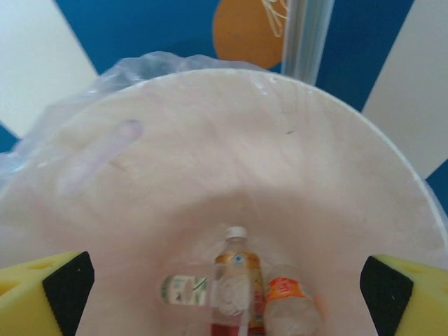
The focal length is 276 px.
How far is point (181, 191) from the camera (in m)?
0.326
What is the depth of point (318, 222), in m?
0.280
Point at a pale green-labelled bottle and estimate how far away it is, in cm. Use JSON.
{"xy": [183, 288], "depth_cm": 31.1}
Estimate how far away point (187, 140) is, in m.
0.274
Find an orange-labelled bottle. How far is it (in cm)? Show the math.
Position in the image: (287, 292)
Opposite edges: (266, 300), (312, 300)
Size in the image = 312 - 266 = 46 px
Physical size ≈ 5.2 cm
Depth = focal length × physical size / size in the image = 276 × 5.2 / 46 = 31.2 cm
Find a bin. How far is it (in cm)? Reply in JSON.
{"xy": [210, 161], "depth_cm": 29.9}
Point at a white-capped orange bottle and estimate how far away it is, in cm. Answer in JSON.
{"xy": [235, 281], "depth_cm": 31.1}
